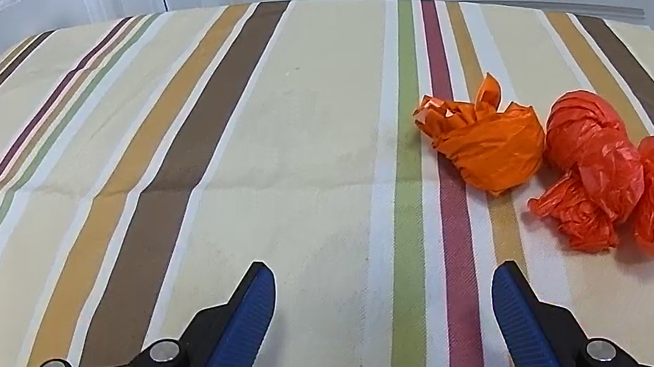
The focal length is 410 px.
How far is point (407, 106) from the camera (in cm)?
23.0
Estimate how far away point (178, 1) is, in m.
0.423
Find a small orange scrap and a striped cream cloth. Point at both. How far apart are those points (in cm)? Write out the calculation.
Small orange scrap: at (493, 149), depth ≈ 16.5 cm
Striped cream cloth: at (96, 195), depth ≈ 18.3 cm
Offset across the image ≈ 20.1 cm
Depth offset = 18.3 − 16.5 = 1.8 cm
Distance = √(offset across the image² + depth offset²) = √(20.1² + 1.8²) = 20.2 cm
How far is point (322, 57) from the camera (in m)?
0.270
